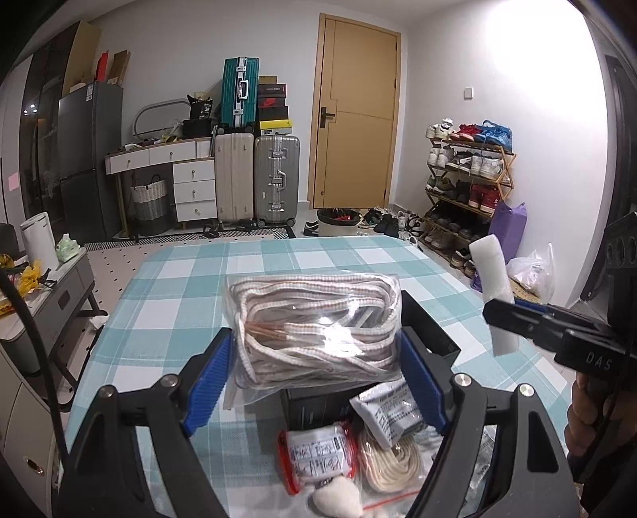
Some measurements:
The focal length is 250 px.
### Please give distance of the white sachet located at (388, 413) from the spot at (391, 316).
11.6cm.

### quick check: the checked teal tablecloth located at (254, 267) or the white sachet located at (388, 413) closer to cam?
The white sachet.

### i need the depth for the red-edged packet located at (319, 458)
15.5cm.

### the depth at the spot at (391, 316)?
12.1cm.

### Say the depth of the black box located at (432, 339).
24.7cm.

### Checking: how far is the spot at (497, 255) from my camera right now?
14.4cm.

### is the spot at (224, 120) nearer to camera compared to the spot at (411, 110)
Yes.

